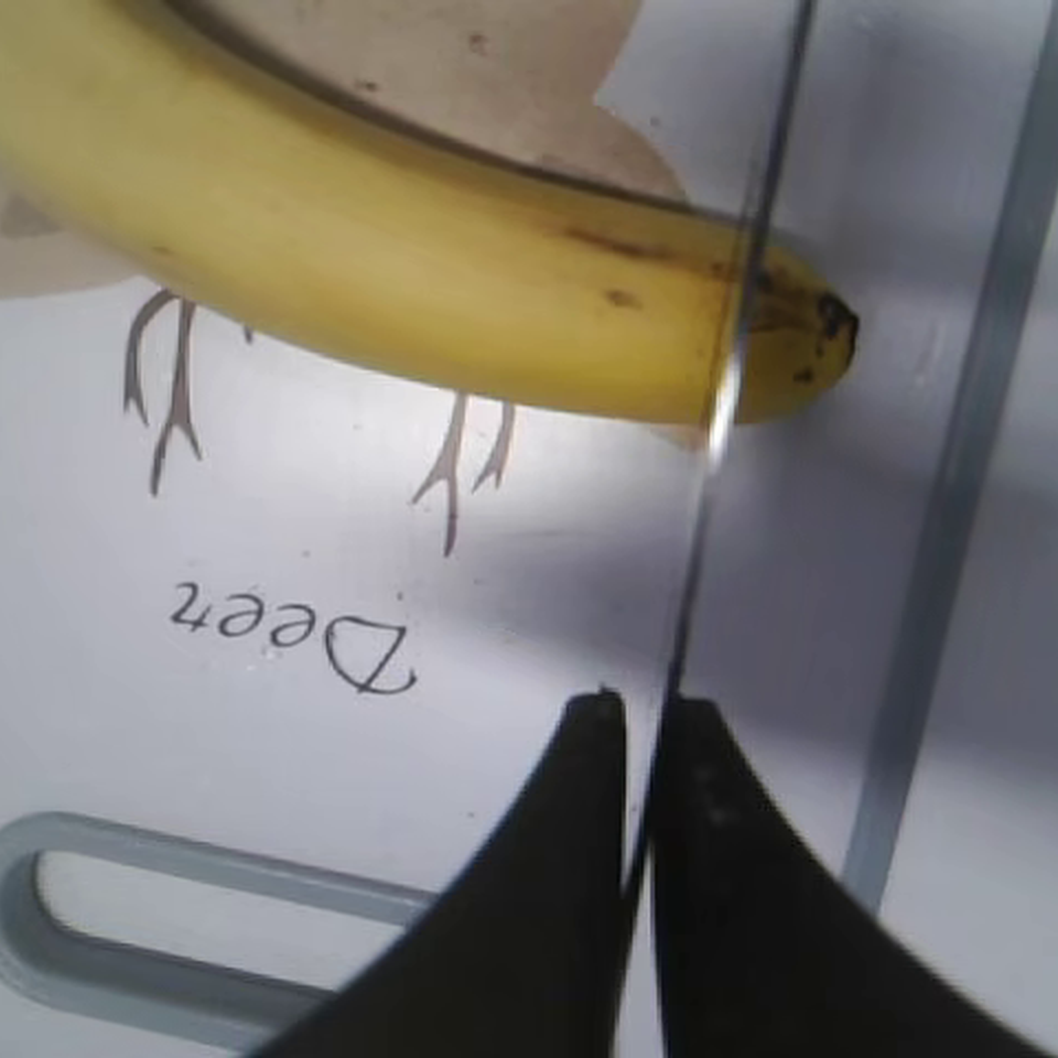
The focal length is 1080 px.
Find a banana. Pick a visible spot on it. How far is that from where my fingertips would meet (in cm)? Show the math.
Where the fingertips would meet: at (642, 785), depth ~ 12.0 cm
Banana: at (391, 252), depth ~ 14.5 cm
Forward = object depth - fingertip depth = 14.5 - 12.0 = 2.5 cm
Right of the fingertips ~ -3.3 cm
Down from the fingertips ~ -6.5 cm
Distance = sqrt(forward**2 + right**2 + down**2) = sqrt(2.5**2 + (-3.3)**2 + (-6.5)**2) = 7.7 cm
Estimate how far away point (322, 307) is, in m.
0.149
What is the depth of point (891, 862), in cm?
20.1
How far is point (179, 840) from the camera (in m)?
0.204
